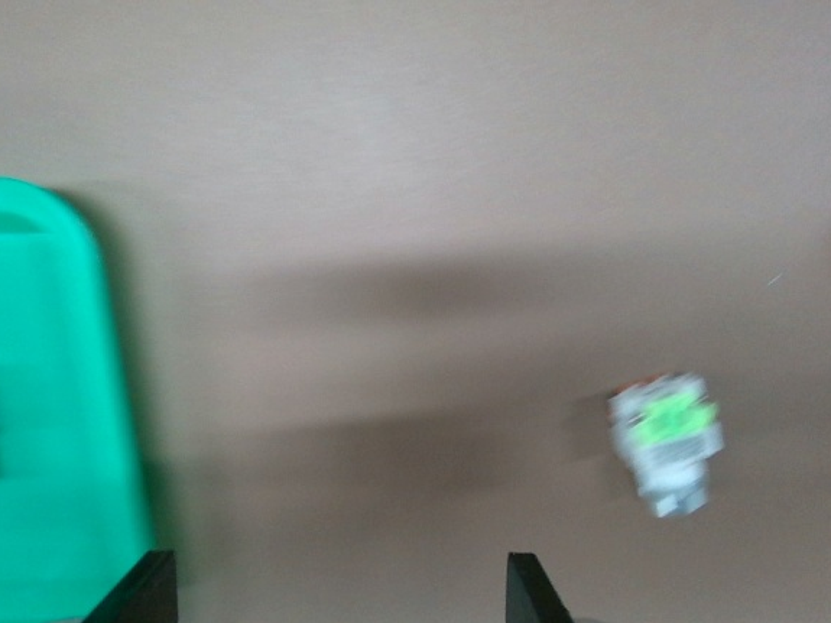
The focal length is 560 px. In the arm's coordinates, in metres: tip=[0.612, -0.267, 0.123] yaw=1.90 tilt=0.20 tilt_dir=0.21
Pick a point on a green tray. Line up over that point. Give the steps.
Green tray: pixel (19, 552)
Where the gripper would land: (364, 399)
Offset right in the picture ≈ -0.203 m
Offset up in the picture ≈ -0.090 m
Picture right, in the arm's axes = (cos(yaw), sin(yaw)) = (cos(1.90), sin(1.90)) = (-0.323, 0.946)
Picture up, in the arm's axes = (-sin(yaw), cos(yaw)) = (-0.946, -0.323)
Move = offset right · picture right + offset up · picture up = -0.203 · (-0.323, 0.946) + (-0.090) · (-0.946, -0.323) = (0.151, -0.163) m
New position = tip + move = (0.612, -0.267) + (0.151, -0.163) = (0.763, -0.430) m
Length of the move = √(0.151² + (-0.163)²) = 0.222 m
Already lined up (within 0.02 m)? 0.222 ≥ 0.02, so no
